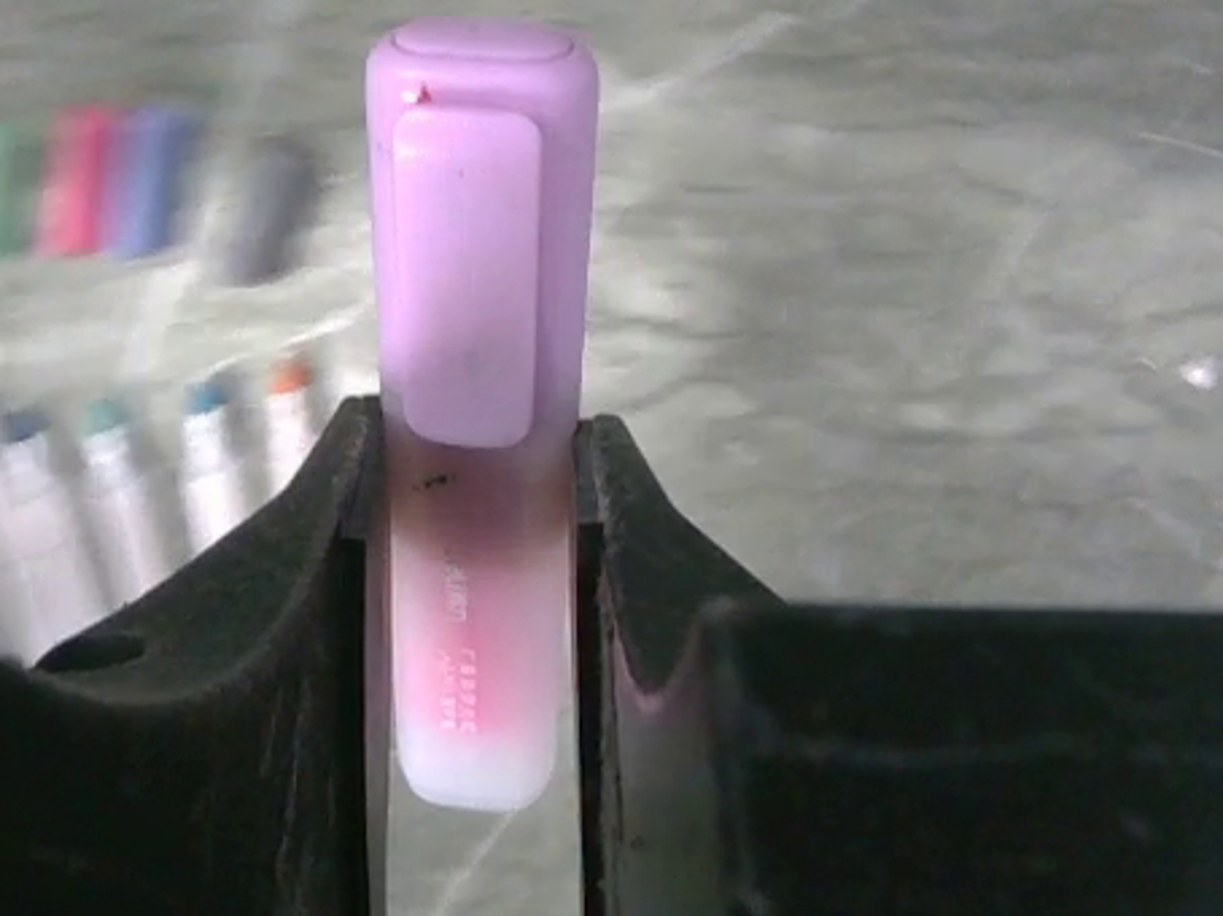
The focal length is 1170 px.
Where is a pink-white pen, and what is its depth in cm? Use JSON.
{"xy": [483, 87], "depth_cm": 11.4}
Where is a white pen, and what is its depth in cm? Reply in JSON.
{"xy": [119, 505], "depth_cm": 27.2}
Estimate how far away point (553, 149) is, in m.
0.116
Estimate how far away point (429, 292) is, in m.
0.122
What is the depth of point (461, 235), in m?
0.119
